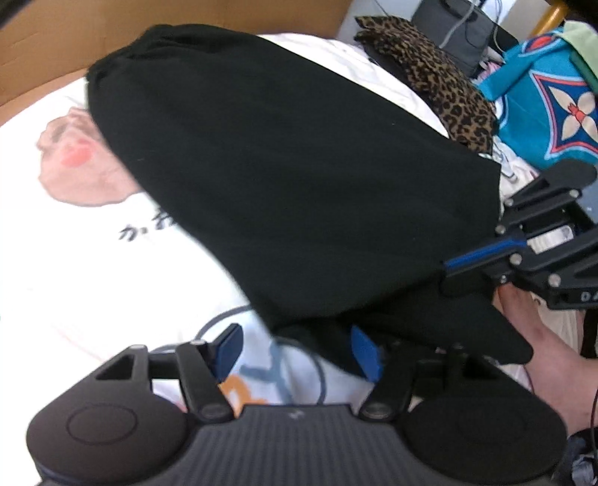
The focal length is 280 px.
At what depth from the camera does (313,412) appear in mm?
55

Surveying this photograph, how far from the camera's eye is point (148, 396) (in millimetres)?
55

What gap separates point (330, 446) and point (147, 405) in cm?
4.3

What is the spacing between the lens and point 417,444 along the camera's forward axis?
4.1 cm

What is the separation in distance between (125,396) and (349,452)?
0.055 metres

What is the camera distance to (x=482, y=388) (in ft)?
0.178

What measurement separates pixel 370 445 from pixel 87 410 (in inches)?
2.59

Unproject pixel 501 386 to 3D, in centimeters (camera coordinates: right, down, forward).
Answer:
(5.7, 3.6, 5.4)

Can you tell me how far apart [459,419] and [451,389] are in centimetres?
1.3

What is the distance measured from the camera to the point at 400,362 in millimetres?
77

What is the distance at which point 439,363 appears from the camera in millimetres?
75

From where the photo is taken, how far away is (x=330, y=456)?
4.2 centimetres

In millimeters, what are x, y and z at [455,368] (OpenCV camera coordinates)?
(49, 34, 68)

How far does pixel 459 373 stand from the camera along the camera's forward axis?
0.065m

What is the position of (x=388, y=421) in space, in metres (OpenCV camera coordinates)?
(0.021, 0.037, 0.052)

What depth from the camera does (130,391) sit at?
0.183 ft
